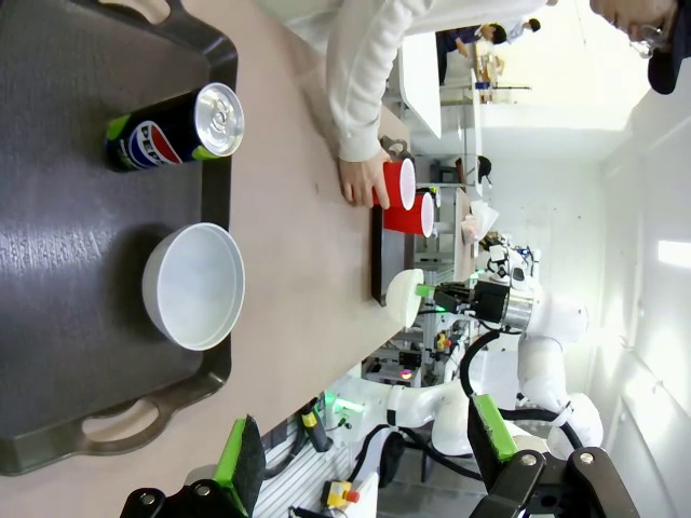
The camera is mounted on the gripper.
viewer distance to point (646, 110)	2.66 metres.
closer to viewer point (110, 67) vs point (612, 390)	Point (110, 67).
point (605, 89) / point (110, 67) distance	4.22 metres.
